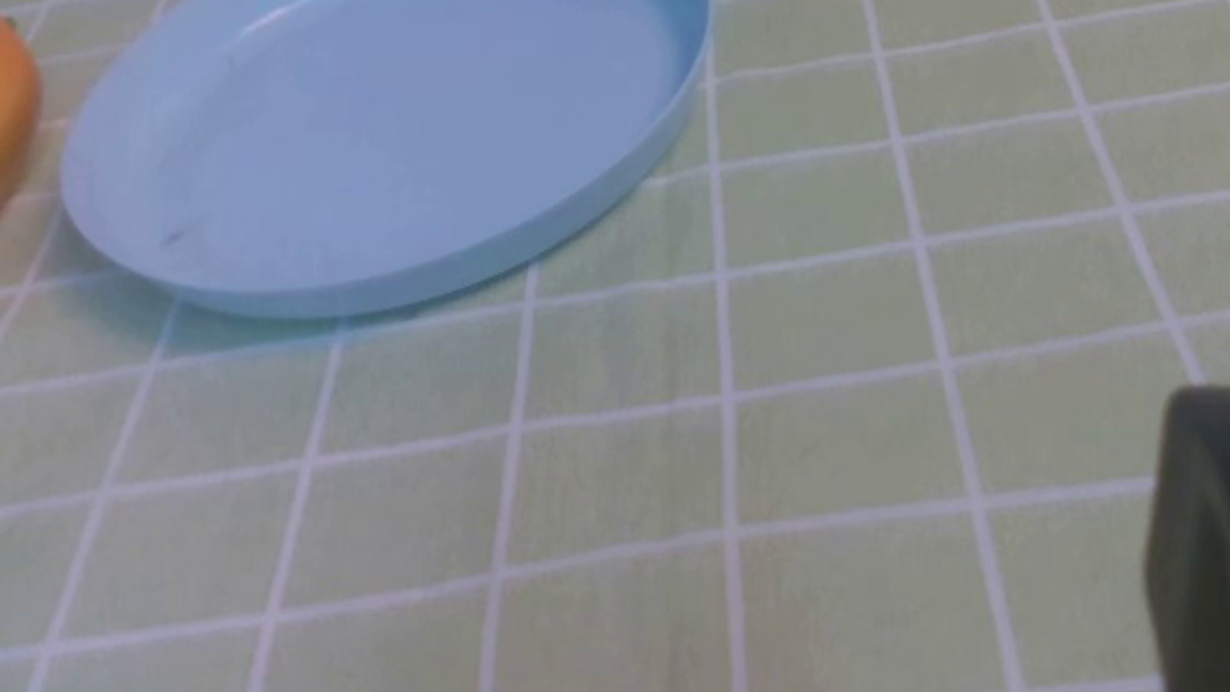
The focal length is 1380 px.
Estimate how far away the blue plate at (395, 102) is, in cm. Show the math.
Actual size ≈ 18.0 cm
Edge pixels: (71, 223), (710, 0)
Apparent size = √((710 − 71)² + (223 − 0)²) = 677 px
Depth = focal length × actual size ÷ apparent size = 1380 × 18.0 ÷ 677 = 36.7 cm
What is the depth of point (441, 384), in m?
0.317
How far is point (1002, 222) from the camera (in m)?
0.333
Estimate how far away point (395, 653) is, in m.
0.267
